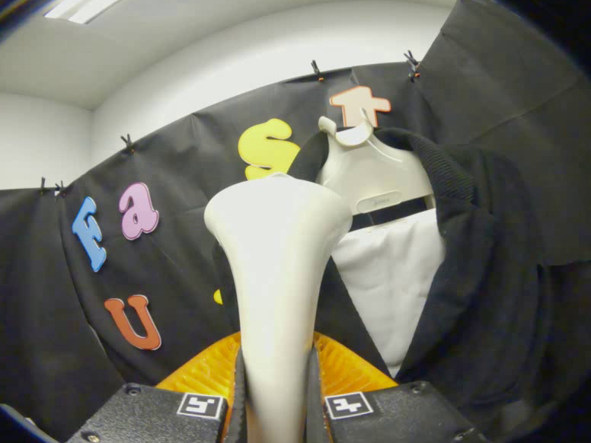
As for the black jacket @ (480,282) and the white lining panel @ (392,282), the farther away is the white lining panel.
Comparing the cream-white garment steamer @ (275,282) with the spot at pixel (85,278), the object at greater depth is the spot at pixel (85,278).
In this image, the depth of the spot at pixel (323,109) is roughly seven hundred nineteen millimetres.
